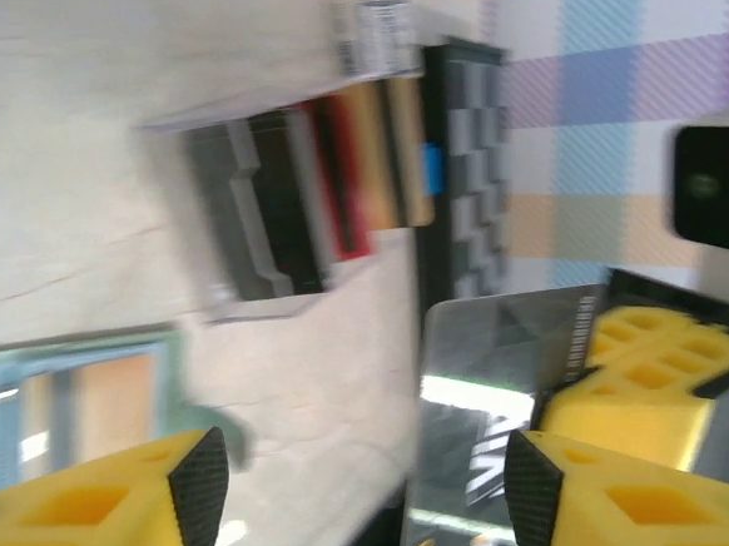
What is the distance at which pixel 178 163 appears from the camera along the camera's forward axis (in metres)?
0.239

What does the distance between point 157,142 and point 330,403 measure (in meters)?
0.226

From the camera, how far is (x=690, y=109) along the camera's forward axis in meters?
0.566

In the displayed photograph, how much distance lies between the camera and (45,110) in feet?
0.607

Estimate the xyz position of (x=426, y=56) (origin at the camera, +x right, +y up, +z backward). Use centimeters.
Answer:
(5.2, 18.0, -40.7)

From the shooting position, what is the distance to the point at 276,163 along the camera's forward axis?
8.95 inches

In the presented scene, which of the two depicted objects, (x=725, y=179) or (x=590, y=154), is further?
(x=590, y=154)

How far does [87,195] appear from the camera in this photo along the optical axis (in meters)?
0.202

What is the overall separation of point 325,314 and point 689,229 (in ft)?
0.778

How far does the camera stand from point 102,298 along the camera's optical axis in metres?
0.211

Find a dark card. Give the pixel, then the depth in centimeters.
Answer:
(489, 383), 11.8 centimeters

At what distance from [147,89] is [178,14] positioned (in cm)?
4.2

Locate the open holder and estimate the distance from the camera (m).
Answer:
(75,395), 0.198 m

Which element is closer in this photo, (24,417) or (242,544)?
(24,417)

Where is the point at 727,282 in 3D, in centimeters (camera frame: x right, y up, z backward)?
(12.5, -0.3, -16.8)

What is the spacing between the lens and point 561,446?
0.081 meters

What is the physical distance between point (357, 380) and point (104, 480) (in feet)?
1.117

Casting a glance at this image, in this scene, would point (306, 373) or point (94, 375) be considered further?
point (306, 373)

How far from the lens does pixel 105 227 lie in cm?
21.0
